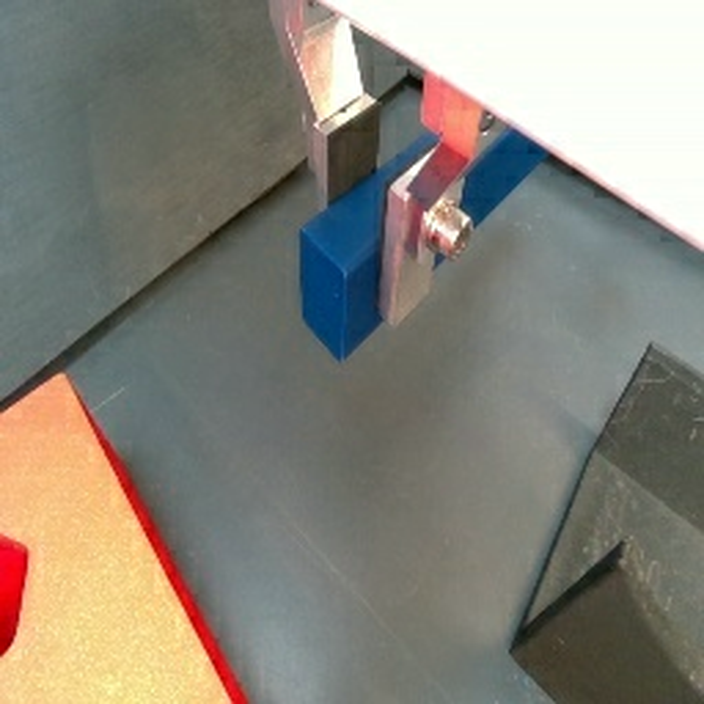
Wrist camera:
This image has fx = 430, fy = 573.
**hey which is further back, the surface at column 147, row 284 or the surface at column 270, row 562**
the surface at column 147, row 284

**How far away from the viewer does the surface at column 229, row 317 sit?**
22.6 cm

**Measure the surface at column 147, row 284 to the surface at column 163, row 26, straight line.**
10.4 cm

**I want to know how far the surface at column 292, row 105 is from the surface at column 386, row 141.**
6.9 cm

